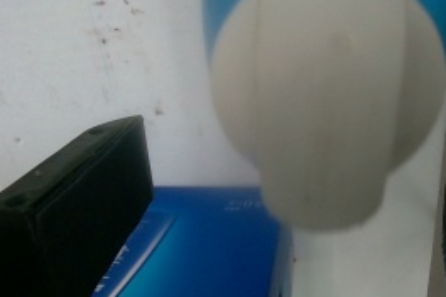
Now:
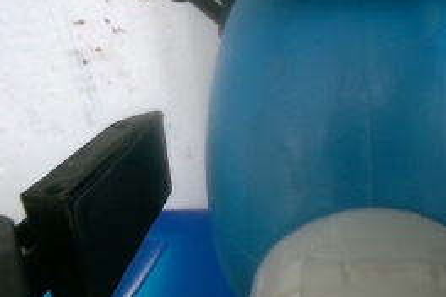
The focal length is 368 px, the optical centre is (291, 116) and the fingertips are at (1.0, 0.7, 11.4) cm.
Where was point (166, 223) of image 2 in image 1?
[172, 198]
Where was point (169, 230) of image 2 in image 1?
[177, 204]
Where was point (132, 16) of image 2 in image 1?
out of view
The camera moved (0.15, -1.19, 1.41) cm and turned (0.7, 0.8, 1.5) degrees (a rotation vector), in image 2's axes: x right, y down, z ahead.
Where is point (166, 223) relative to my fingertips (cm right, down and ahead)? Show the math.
In image 1: (172, 198)
Lens distortion: small
With the camera's turn undone = (172, 198) rotated by (-0.7, -0.8, -1.5) degrees = (168, 206)
Parallax in y = 206 - 223 = -17 px
Pixels from centre = 206 - 116 = 90 px
Depth = (focal length * move down - pixels from centre * move ahead) / parallax = (368 * (-1.19) - 90 * 1.41) / (-17) = (-437.92 - 126.9) / (-17) = -564.82 / (-17) = 33.2 cm
Right of the camera = (x - centre x) * depth / focal length = (166 - 291) * 33.2 / 368 = -11.3 cm
Down from the camera = (y - centre y) * depth / focal length = (223 - 116) * 33.2 / 368 = 9.7 cm
Offset = (right, down, depth) - fingertips = (-11.3, 9.7, 33.2) - (1.0, 0.7, 11.4) = (-12.3, 9.0, 21.8) cm
Between the fingers? no
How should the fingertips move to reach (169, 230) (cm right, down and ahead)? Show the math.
In image 1: (177, 204)
Lens distortion: small
With the camera's turn undone = (177, 204) rotated by (-0.7, -0.8, -1.5) degrees = (173, 212)
Parallax in y = 212 - 230 = -18 px
Pixels from centre = 212 - 116 = 96 px
Depth = (focal length * move down - pixels from centre * move ahead) / parallax = (368 * (-1.19) - 96 * 1.41) / (-18) = (-437.92 - 135.36) / (-18) = -573.28 / (-18) = 31.8 cm
Right of the camera = (x - centre x) * depth / focal length = (169 - 291) * 31.8 / 368 = -10.5 cm
Down from the camera = (y - centre y) * depth / focal length = (230 - 116) * 31.8 / 368 = 9.9 cm
Offset = (right, down, depth) - fingertips = (-10.5, 9.9, 31.8) - (1.0, 0.7, 11.4) = (-11.5, 9.2, 20.4) cm
Between the fingers? no
